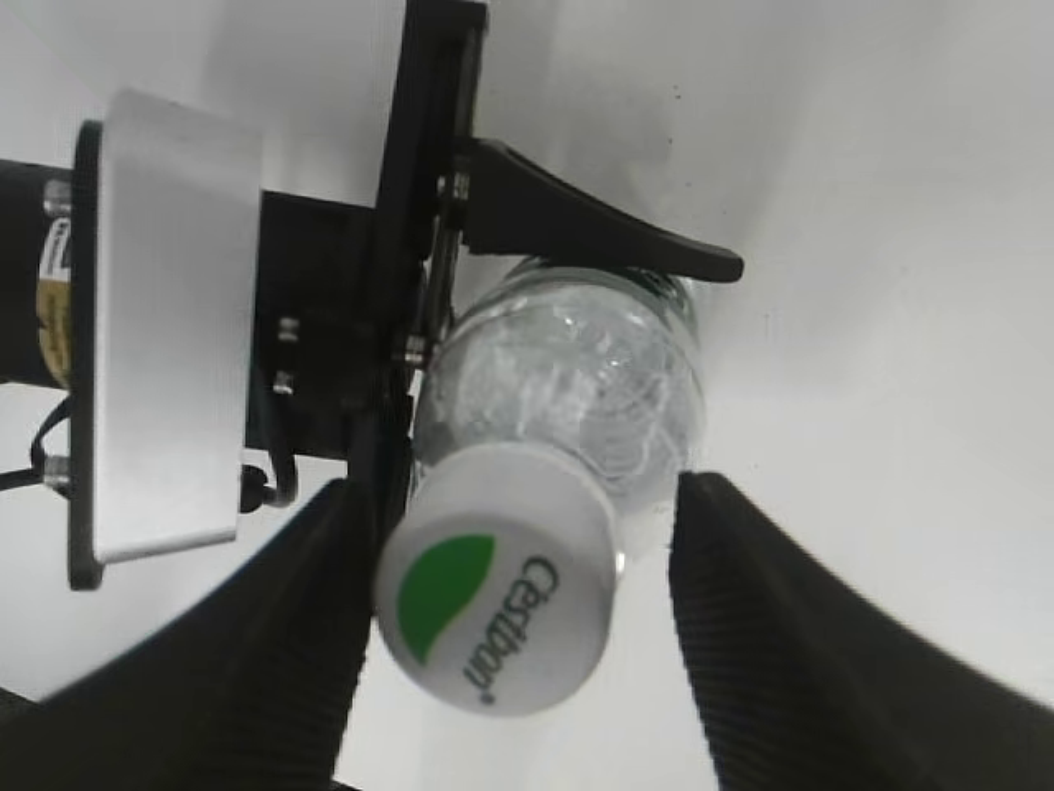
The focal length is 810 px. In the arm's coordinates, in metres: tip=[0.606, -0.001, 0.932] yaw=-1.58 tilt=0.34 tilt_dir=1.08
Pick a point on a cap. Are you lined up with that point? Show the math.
Cap: pixel (496, 602)
Spot straight below the gripper: (523, 536)
Error right in the picture ≈ 0.006 m, ignoring height (the point only appears left of the landing spot because of the viewpoint)
Error up in the picture ≈ 0.009 m, ignoring height (the point only appears below the landing spot because of the viewpoint)
Picture right, in the arm's axes = (cos(yaw), sin(yaw)) = (cos(-1.58), sin(-1.58)) = (-0.009, -1.000)
Picture up, in the arm's axes = (-sin(yaw), cos(yaw)) = (1.000, -0.009)
Move = error right × picture right + error up × picture up = 0.006 × (-0.009, -1.000) + 0.009 × (1.000, -0.009) = (0.009, -0.006) m
New position = tip + move = (0.606, -0.001) + (0.009, -0.006) = (0.615, -0.007) m
Distance to move = √(0.009² + (-0.006)²) = 0.011 m
Lined up (within 0.02 m)? 0.011 < 0.02, so yes
